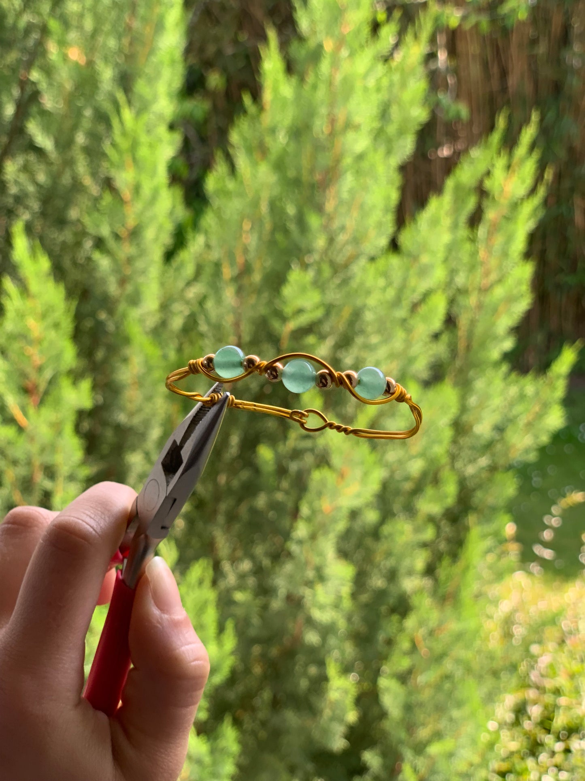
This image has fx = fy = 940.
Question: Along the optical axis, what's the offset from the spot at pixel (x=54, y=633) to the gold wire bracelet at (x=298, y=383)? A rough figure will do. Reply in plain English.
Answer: It's 3 cm deeper.

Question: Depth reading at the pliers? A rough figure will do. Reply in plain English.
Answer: Around 23 cm.

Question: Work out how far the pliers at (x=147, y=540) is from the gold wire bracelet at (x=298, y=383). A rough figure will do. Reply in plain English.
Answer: Straight line: 6 cm.

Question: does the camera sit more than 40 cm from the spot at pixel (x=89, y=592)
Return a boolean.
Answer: False

